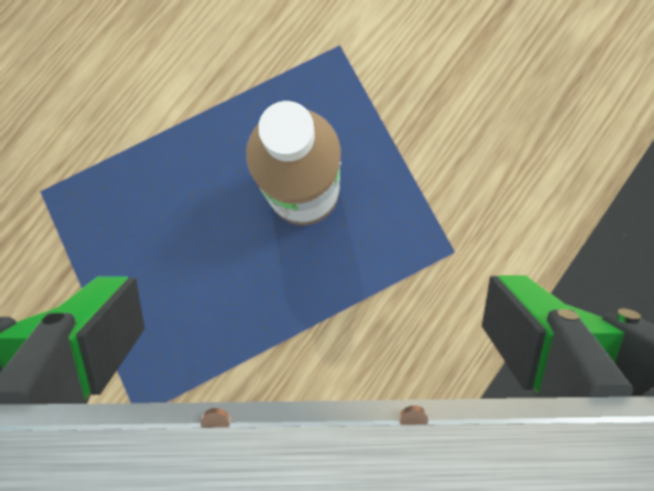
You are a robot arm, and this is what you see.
Does the bottle lie left or right of the jaws?
[a] right [b] left
[b]
Is the point at [156, 120] positioned less than 200 mm from the arm's fingertips?
[a] Yes [b] No
[b]
Say the move that gets the fingers lined up with the point at [54, 13].
[a] left: 242 mm, then down: 120 mm [b] right: 242 mm, then up: 120 mm [c] right: 242 mm, then down: 120 mm [d] left: 242 mm, then up: 120 mm
[d]
